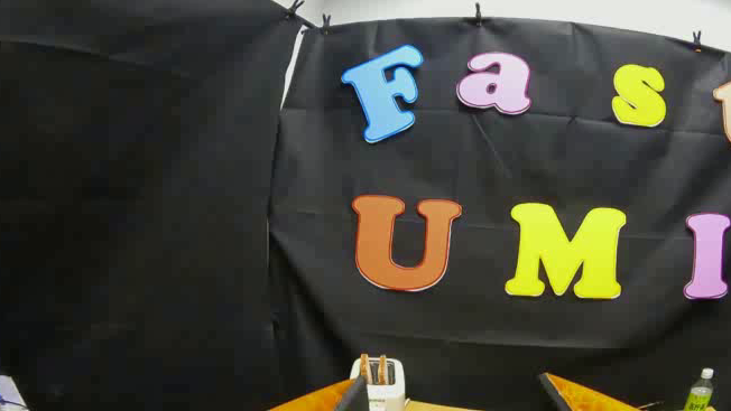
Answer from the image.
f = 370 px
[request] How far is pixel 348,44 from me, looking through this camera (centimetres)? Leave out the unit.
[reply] 111.1
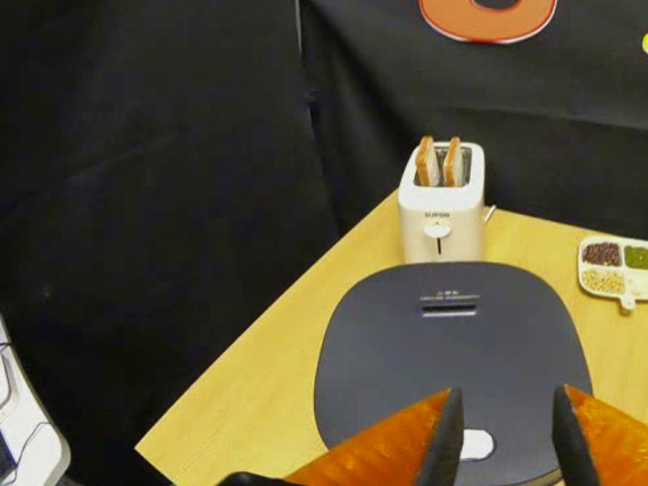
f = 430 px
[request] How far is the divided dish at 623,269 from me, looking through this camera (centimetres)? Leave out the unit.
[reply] 50.7
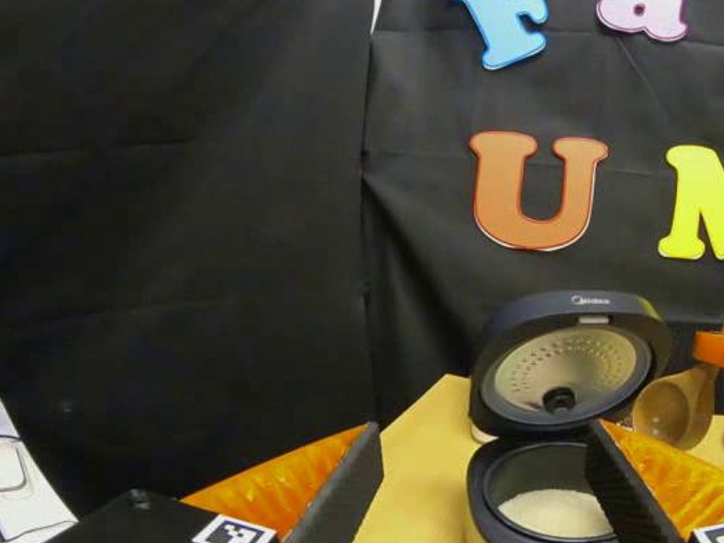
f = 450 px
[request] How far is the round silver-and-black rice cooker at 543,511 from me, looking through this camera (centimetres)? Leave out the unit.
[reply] 45.0
